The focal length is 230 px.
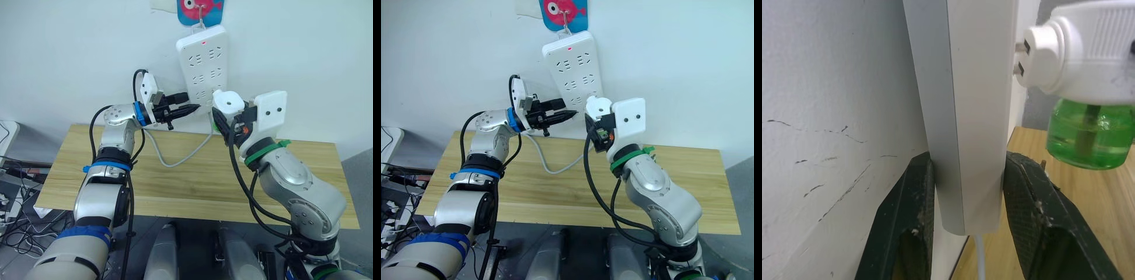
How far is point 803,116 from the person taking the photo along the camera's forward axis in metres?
0.071

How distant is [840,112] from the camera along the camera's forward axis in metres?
0.082

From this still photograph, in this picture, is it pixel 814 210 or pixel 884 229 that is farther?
pixel 814 210

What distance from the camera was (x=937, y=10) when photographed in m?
0.061

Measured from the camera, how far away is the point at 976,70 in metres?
0.068

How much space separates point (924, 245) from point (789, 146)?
0.049 m

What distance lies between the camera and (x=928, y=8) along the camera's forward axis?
6.1 centimetres

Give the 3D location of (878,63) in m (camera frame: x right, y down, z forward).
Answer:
(-0.027, -0.030, 0.089)

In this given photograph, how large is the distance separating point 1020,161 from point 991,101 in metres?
0.024

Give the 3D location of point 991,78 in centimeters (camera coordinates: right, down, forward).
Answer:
(1.3, -1.8, 7.0)

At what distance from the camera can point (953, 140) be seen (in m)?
0.079

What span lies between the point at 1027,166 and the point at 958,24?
0.162ft

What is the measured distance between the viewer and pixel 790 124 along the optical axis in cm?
6.8

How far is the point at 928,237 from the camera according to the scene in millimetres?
67

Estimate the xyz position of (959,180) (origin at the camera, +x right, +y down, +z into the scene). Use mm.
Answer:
(4, 15, 88)

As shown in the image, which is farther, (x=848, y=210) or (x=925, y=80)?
(x=848, y=210)

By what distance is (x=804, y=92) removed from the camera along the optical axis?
0.228ft

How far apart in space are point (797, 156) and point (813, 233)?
0.030 metres

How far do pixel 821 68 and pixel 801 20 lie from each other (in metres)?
0.014

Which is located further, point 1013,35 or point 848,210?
point 848,210
